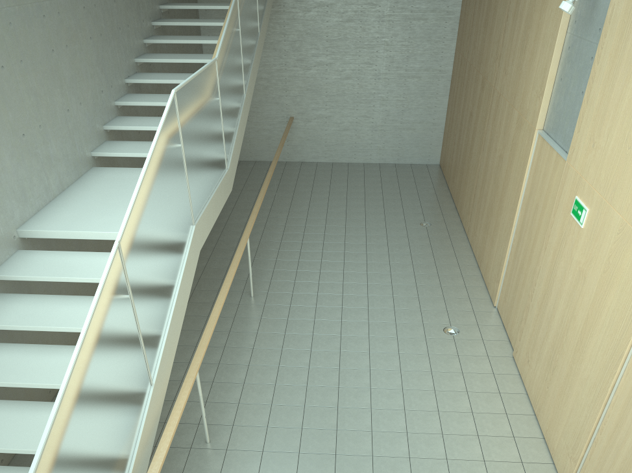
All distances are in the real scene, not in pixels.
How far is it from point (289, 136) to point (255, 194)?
2115 millimetres

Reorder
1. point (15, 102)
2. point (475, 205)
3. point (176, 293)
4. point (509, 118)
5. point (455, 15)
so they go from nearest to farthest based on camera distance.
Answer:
point (176, 293), point (15, 102), point (509, 118), point (475, 205), point (455, 15)

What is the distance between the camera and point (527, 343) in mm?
5482

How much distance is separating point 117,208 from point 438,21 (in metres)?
7.99

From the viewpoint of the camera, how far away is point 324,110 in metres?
12.1

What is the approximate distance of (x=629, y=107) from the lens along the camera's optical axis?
4.11 m

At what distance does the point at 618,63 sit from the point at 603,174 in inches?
29.1

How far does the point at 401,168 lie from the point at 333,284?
17.3ft

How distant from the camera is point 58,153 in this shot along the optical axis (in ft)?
19.1

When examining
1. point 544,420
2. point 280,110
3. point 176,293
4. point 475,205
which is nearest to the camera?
point 176,293

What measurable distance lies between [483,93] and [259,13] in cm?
329

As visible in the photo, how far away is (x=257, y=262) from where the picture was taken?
804cm

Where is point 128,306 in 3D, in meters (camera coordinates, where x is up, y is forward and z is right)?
(-0.41, 3.32, -1.13)

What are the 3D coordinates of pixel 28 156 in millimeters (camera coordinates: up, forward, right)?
(670, 5272, -2543)

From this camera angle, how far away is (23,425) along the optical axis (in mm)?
3508

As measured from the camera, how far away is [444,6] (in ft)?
37.1

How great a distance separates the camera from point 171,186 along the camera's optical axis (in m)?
4.30

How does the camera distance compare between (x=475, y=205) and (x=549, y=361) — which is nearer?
(x=549, y=361)

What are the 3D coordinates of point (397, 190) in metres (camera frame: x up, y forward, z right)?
(0.80, 10.86, 1.50)

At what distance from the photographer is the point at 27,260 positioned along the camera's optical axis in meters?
4.74

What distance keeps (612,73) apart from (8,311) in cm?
483

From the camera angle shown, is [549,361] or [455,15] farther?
[455,15]

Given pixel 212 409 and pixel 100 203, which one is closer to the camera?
pixel 212 409
